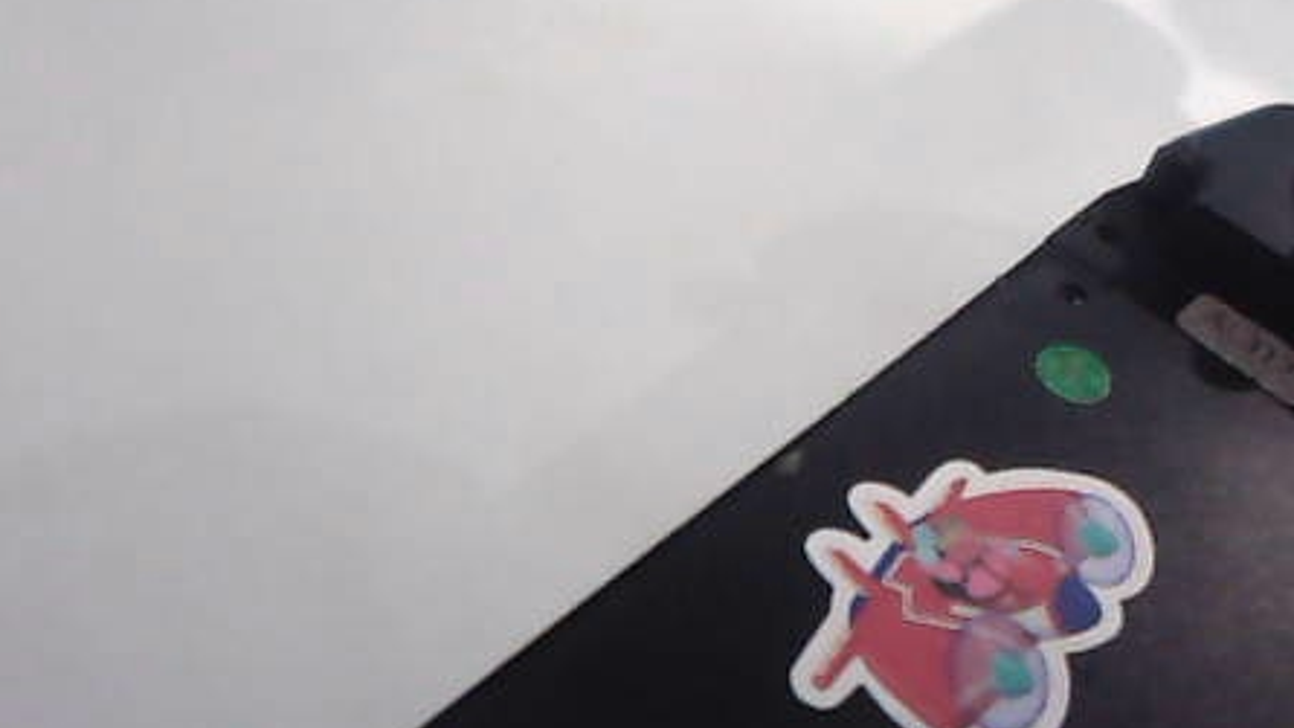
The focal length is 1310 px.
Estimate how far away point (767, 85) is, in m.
0.231
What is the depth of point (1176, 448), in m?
0.169
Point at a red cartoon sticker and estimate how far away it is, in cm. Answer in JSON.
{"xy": [973, 601], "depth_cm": 14.9}
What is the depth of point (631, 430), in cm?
18.4
